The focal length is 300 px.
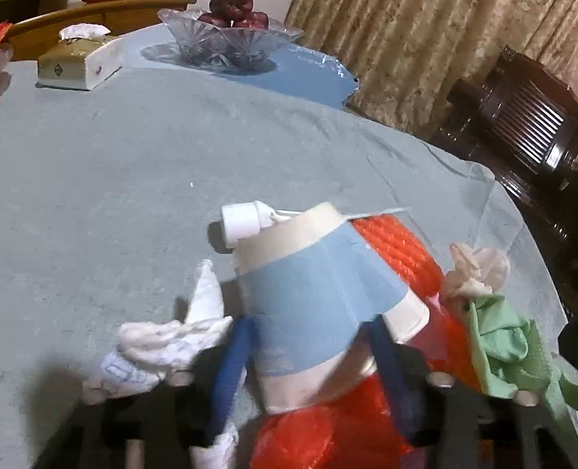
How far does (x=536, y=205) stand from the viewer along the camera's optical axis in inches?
39.16

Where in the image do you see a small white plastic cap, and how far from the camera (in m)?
(242, 220), 0.178 m

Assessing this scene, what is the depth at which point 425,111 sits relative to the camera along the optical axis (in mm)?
1803

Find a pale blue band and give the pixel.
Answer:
[309, 300]

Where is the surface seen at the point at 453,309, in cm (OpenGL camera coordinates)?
(9.0, -4.1, -14.4)

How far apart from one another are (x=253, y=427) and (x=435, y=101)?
7.024 feet

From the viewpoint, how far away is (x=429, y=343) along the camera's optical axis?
0.437 feet

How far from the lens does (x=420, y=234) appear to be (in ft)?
0.84

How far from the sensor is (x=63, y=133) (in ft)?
0.75

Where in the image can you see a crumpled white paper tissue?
(171, 344)

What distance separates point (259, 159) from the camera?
271mm

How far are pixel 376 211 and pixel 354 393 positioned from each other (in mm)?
192

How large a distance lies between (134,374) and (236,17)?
53.5 cm

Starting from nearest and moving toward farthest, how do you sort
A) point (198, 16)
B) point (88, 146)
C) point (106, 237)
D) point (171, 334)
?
1. point (171, 334)
2. point (106, 237)
3. point (88, 146)
4. point (198, 16)

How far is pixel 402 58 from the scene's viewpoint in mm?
1708

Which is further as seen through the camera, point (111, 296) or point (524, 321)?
point (111, 296)

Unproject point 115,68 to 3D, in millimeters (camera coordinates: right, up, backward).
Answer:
(-261, 248, -341)

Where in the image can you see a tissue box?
(79,59)

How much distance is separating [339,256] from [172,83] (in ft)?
1.17

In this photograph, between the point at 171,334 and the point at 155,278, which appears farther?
the point at 155,278

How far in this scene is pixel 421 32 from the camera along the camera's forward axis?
5.049ft
